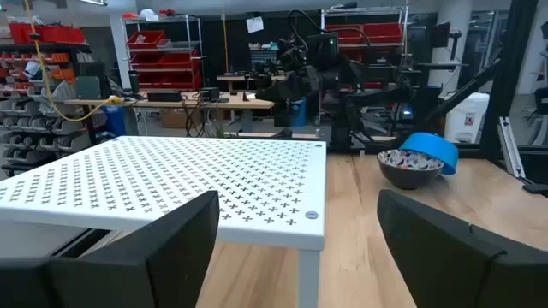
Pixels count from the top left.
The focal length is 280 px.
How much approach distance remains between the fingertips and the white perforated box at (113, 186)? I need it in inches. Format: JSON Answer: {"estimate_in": 5.3}
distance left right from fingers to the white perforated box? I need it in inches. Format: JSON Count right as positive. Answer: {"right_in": -6.4}
